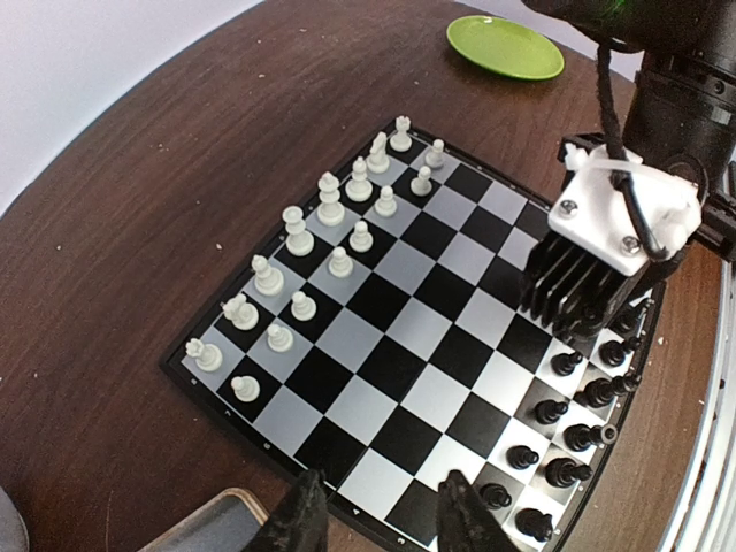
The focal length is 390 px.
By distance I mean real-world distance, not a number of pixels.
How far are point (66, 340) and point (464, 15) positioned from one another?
2.021 feet

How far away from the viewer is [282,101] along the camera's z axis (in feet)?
1.169

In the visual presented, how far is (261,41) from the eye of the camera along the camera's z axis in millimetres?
411

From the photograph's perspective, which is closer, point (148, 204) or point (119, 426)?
point (119, 426)

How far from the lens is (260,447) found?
0.210 metres

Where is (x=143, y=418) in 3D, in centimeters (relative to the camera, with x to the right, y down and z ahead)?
(-16.4, 9.1, 22.6)

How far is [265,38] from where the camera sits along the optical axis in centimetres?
41.5

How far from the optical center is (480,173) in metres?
0.302

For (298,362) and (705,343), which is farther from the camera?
(705,343)

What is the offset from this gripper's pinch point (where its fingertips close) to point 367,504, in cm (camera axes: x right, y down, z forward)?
(-0.7, 7.1, 10.6)

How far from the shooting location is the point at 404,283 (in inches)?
10.11

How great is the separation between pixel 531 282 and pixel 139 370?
26.0 cm

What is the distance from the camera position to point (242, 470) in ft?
0.714

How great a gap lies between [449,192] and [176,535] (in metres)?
0.314

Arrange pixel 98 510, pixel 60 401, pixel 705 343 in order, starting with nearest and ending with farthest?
pixel 98 510
pixel 60 401
pixel 705 343

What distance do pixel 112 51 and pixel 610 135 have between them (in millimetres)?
536

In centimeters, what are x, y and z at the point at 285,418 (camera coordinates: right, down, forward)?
(-5.5, 7.8, 21.8)

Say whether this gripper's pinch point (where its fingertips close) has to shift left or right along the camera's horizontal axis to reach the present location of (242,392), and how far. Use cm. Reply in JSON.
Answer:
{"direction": "left", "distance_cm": 8.1}

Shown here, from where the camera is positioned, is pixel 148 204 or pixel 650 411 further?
pixel 148 204

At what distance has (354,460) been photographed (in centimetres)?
20.9

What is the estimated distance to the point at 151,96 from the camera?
1.207 ft

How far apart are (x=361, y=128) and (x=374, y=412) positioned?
0.253 metres

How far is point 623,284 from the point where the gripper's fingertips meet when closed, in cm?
9.5

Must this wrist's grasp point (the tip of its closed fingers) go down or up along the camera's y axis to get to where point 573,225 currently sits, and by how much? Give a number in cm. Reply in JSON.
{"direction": "up", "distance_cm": 7.3}

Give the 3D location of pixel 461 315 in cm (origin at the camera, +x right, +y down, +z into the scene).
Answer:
(5.4, 1.8, 24.8)

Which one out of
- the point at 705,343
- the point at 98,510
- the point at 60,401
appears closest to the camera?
the point at 98,510

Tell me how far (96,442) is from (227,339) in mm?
135
